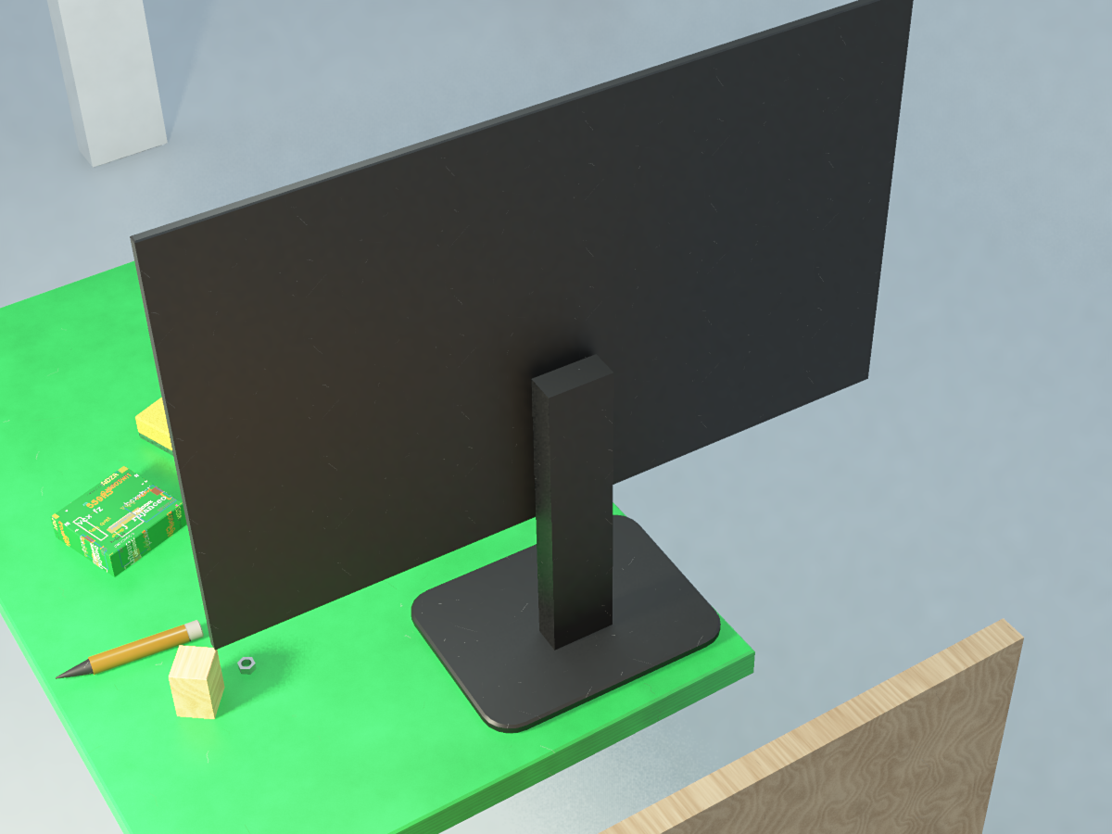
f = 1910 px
Query: Given 2 metres, is the surface at (x=673, y=70) nearer the camera than that? (yes/no)
Result: yes
Query: between the marker located at (x=136, y=650) and the surface at (x=569, y=262) which is further from camera
Result: the marker located at (x=136, y=650)
Query: How far away from the viewer does the surface at (x=852, y=161) sit? In meters, please.
Result: 1.44 metres
Query: Find the distance between the monitor located at (x=526, y=348) and the block located at (x=196, y=682). In meters, please.
Result: 0.38 metres
Query: depth of the surface at (x=977, y=656)
In meters, please.
Result: 1.23 metres
Query: Work out how far the nut located at (x=246, y=669) is from the camera's viewpoint. In meters, please.
Result: 1.55 metres
Query: Checking: how far is the monitor located at (x=526, y=348) from my camera right now? In meters, please.
Result: 1.38 metres
